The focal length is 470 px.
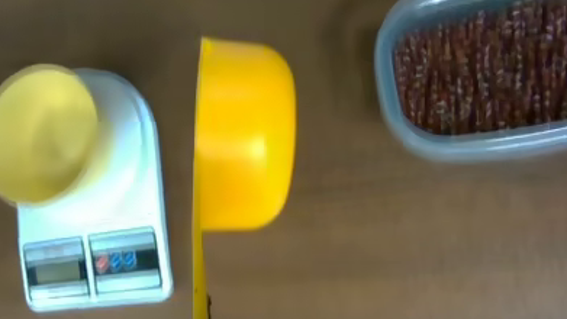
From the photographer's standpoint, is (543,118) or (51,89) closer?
(543,118)

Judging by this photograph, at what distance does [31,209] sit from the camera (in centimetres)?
42.6

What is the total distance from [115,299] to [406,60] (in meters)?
0.316

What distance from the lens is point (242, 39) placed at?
0.450 metres

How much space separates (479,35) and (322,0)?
14.0 cm

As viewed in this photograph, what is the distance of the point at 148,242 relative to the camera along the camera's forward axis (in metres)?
0.403

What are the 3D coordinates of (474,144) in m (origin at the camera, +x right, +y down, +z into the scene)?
(0.121, -0.009, 0.325)

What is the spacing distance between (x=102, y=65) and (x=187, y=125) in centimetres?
12.0

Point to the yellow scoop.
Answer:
(245, 110)

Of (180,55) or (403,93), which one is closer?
(403,93)

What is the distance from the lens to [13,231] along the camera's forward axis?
17.80 inches

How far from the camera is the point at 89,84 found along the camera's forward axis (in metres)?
0.422

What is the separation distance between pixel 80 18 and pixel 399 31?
331 mm

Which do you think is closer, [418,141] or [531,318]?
[418,141]

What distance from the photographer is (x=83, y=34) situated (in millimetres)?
485

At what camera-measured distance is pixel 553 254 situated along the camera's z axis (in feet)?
1.216

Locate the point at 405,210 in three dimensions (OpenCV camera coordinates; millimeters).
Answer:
(96, 42, 394)

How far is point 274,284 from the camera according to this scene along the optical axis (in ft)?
1.306

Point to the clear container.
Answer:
(392, 103)
